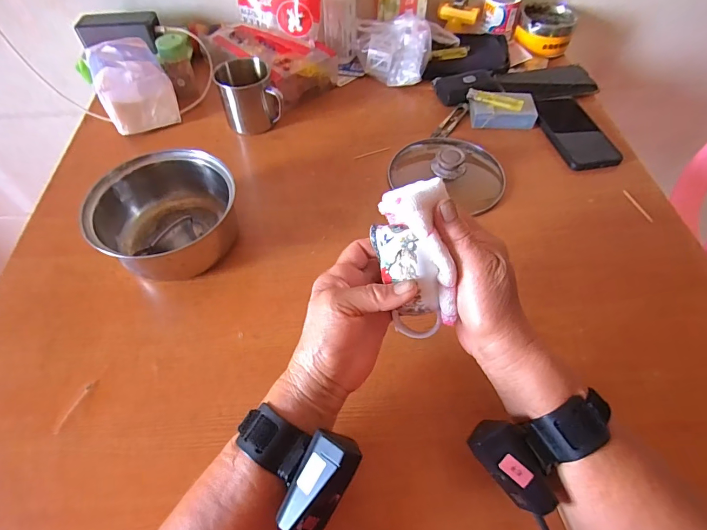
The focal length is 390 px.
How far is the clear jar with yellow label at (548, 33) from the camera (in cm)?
71.4
